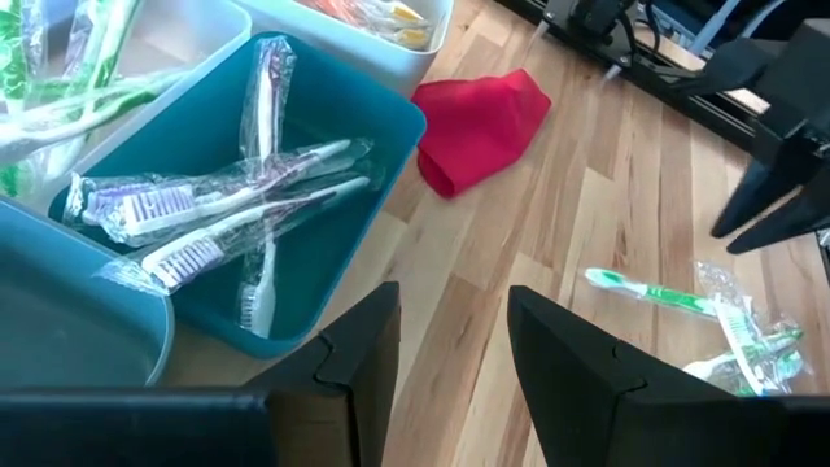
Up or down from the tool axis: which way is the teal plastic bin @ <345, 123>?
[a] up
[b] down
[a]
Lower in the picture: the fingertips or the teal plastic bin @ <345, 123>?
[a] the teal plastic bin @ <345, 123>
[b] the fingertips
[b]
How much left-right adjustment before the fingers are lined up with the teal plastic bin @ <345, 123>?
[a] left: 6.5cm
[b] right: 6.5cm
[a]
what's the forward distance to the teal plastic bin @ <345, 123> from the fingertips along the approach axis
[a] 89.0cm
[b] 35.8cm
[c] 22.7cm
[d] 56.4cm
[c]
